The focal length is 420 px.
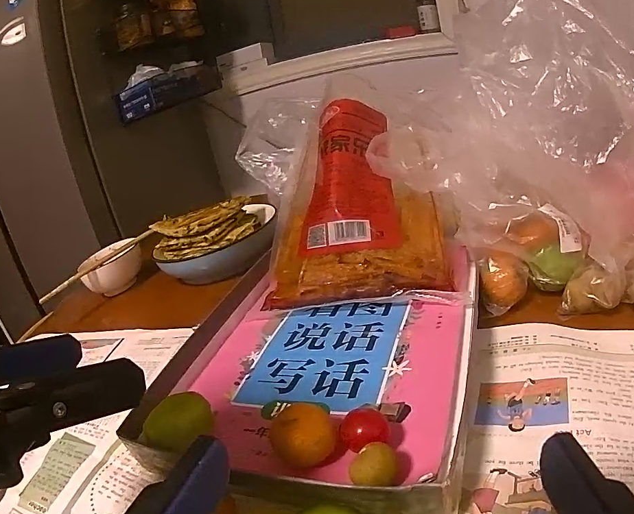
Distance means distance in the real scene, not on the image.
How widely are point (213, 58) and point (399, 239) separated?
1.355 metres

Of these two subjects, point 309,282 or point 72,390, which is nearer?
point 72,390

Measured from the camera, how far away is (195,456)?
0.322 ft

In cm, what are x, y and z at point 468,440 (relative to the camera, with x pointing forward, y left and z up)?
(22.5, -9.0, -11.0)

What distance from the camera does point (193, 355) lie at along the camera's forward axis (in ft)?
1.126

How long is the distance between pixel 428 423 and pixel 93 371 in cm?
19.1

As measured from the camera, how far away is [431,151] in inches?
13.66

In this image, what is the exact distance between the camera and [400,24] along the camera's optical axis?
48.26 inches

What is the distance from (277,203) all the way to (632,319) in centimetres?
45.5

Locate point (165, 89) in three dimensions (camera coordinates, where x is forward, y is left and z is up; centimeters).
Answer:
(104.2, 42.6, 46.6)

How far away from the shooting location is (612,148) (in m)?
0.224

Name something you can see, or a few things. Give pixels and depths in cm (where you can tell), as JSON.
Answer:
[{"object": "tray", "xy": [166, 384]}, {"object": "pink book", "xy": [365, 364], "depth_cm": 30.2}]

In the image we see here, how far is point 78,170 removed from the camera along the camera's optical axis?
3.041 feet

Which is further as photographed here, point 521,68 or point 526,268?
point 526,268

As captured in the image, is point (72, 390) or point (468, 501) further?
point (468, 501)

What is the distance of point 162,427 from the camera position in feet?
0.796

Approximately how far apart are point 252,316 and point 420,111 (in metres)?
0.259

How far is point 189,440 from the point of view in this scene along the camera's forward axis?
0.243 meters
